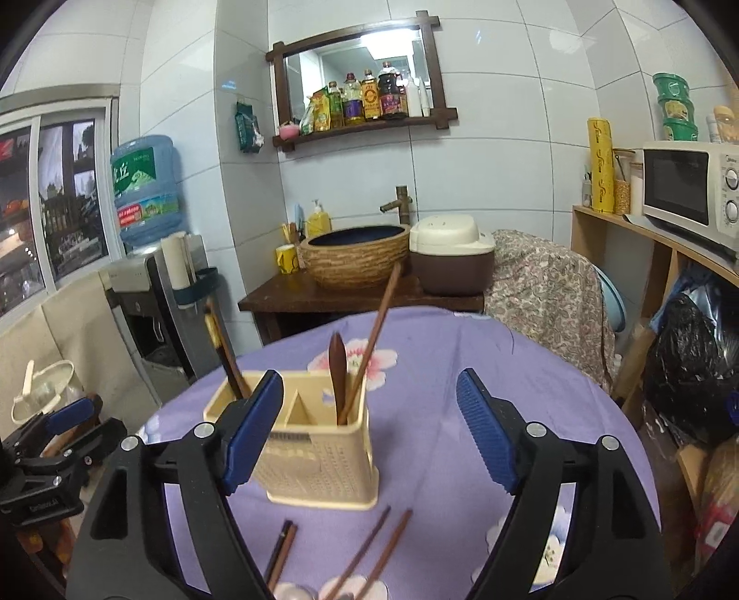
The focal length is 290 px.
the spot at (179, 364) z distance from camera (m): 0.840
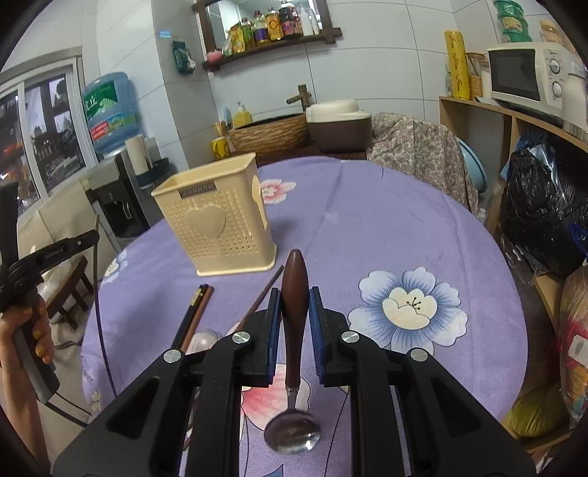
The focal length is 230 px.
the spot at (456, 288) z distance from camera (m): 0.224
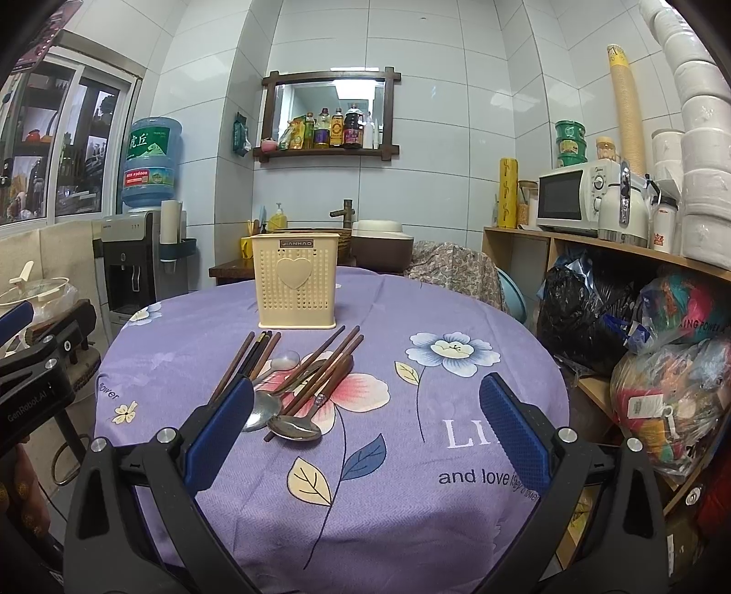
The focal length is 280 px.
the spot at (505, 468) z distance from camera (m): 0.178
